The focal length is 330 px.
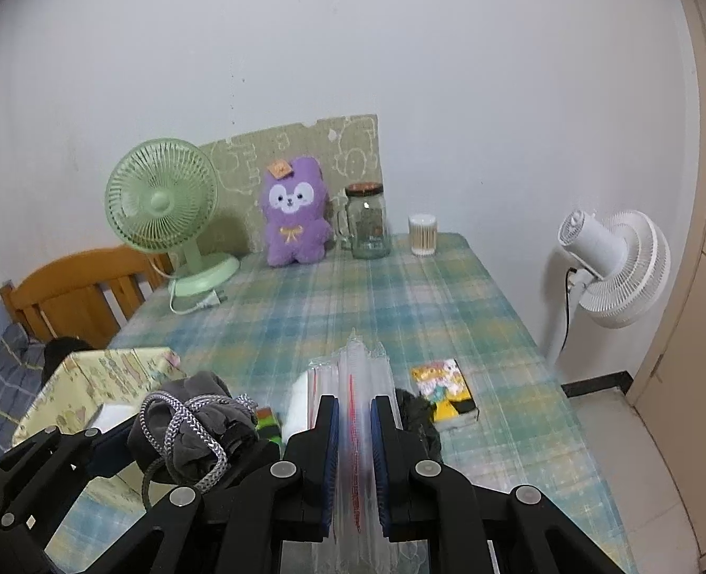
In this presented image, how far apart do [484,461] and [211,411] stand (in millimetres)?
254

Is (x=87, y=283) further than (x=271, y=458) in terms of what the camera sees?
Yes

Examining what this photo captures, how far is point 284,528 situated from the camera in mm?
61

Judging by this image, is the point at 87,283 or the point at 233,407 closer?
the point at 233,407

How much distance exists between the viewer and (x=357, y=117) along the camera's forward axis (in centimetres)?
62.5

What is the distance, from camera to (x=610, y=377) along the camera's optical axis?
40.57 inches

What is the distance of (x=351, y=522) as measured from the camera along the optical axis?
0.103 metres

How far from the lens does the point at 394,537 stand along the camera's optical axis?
0.062m

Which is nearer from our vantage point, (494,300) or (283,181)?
(494,300)

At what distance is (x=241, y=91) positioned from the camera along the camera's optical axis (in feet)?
1.919

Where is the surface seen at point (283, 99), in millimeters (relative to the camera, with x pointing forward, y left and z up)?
(600, 146, 403)

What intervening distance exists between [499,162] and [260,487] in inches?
30.42

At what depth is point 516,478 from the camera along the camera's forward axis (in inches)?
8.98

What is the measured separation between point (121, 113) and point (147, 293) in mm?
520

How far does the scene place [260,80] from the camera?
57.5 centimetres

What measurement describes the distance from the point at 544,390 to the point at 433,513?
32.1cm

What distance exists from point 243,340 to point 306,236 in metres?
0.262

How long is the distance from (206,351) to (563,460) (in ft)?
1.583

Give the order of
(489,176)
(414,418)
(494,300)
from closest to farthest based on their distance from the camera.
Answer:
(414,418), (494,300), (489,176)

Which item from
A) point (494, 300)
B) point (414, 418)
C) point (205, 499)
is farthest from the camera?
point (494, 300)

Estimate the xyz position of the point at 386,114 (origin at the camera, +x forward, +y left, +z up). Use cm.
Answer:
(62.1, -7.0, 36.9)

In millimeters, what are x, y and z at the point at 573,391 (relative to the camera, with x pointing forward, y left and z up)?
(1069, -919, -406)

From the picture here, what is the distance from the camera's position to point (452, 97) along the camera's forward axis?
59.4 cm
